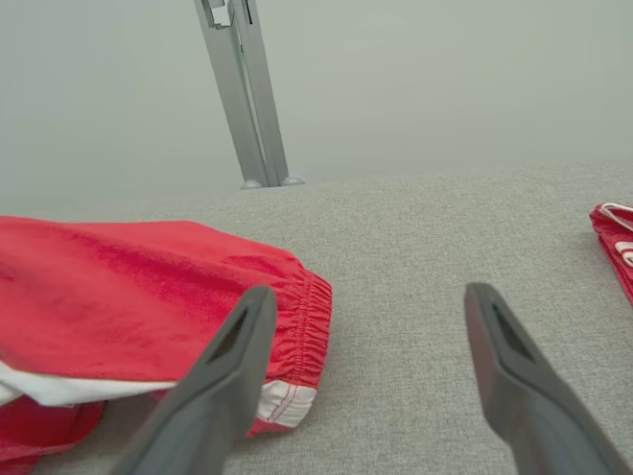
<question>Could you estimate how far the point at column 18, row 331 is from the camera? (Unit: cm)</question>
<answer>The point at column 18, row 331 sits about 19.5 centimeters away.</answer>
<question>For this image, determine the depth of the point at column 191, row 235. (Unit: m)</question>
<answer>0.259 meters.</answer>
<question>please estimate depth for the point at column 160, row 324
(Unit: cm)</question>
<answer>Looks like 20.2 centimeters.</answer>
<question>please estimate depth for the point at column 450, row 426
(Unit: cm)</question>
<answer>I'd estimate 21.1 centimeters.</answer>
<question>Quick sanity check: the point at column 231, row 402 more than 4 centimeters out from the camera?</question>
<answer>yes</answer>
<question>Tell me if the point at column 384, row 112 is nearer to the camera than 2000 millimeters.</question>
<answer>yes</answer>
